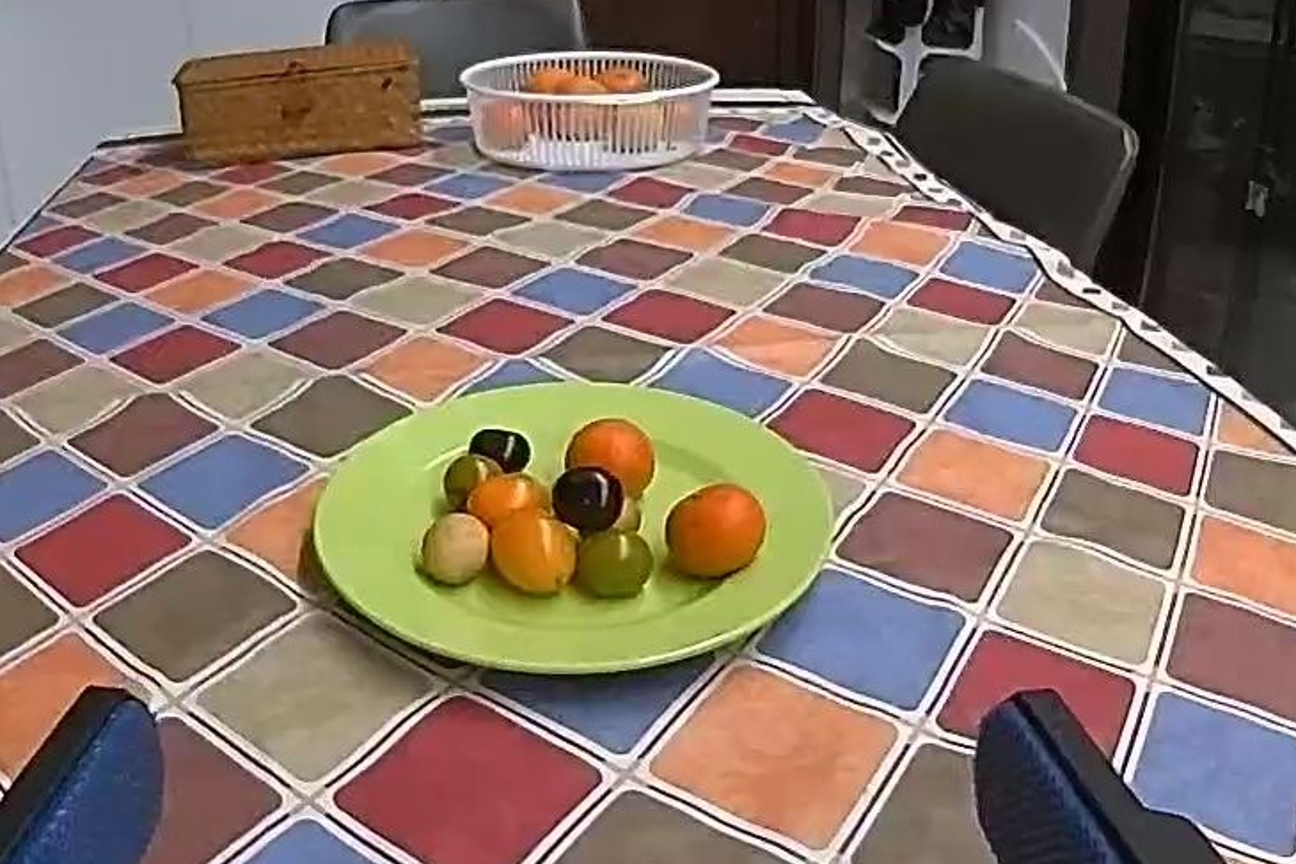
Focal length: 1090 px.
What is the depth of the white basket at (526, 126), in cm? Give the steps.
Actual span ≈ 23.4 cm
Opposite edges: (469, 109), (707, 109)
Span in the image = 707 - 469 = 238 px
Distance = focal length · actual span / span in the image = 1090 · 23.4 / 238 = 107.2 cm
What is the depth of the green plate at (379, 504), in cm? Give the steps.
Actual span ≈ 21.9 cm
Opposite edges: (315, 527), (831, 527)
Span in the image = 831 - 315 = 516 px
Distance = focal length · actual span / span in the image = 1090 · 21.9 / 516 = 46.3 cm
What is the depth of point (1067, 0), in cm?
192.2
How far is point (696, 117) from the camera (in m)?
1.061
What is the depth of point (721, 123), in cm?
119.8
